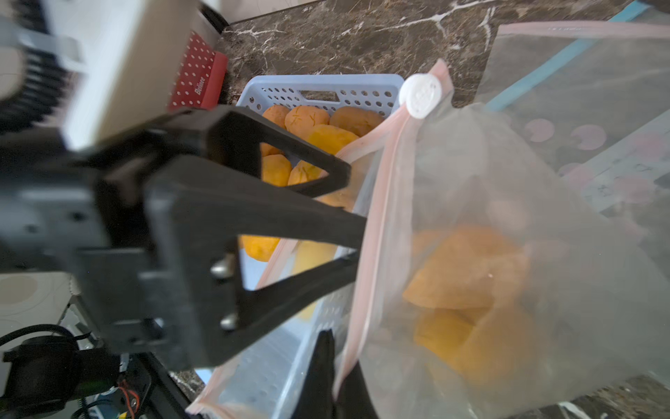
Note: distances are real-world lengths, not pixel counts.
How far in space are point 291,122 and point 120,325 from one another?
11.55 inches

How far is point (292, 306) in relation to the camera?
0.290 feet

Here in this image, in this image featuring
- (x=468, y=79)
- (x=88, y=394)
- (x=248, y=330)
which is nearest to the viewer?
(x=248, y=330)

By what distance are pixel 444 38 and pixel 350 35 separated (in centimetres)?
16.9

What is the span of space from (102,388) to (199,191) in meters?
0.53

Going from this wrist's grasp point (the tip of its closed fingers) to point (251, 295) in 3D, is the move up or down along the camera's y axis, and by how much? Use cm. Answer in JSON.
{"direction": "up", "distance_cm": 1.9}

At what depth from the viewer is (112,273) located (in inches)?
2.58

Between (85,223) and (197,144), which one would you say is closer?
(85,223)

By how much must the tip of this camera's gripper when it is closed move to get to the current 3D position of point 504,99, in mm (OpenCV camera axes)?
(193, -166, 171)

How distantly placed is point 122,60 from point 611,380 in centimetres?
32.7

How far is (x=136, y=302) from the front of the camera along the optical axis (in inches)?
2.78

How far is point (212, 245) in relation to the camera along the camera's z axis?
63mm

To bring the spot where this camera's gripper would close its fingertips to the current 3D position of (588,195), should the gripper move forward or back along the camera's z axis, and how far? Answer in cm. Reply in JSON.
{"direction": "forward", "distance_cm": 11.5}

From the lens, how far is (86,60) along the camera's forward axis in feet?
0.22

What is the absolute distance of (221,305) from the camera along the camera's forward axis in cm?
7.3

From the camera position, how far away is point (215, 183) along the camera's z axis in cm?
6.1

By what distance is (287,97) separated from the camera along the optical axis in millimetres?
353

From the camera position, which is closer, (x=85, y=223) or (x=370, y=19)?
(x=85, y=223)

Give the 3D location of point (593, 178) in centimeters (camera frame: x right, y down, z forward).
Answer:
(23.6, -2.5, 21.2)

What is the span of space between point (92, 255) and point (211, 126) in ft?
0.20

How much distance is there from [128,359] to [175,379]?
0.365ft

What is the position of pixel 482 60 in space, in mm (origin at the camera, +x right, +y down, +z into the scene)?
(189, -175, 297)

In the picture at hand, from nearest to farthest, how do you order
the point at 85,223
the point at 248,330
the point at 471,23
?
the point at 85,223 → the point at 248,330 → the point at 471,23

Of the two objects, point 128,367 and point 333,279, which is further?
point 128,367

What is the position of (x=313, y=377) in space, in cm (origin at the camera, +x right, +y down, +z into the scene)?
(-0.6, 4.7, 6.9)

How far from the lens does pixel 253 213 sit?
0.211 ft

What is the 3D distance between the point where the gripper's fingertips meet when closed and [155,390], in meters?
0.44
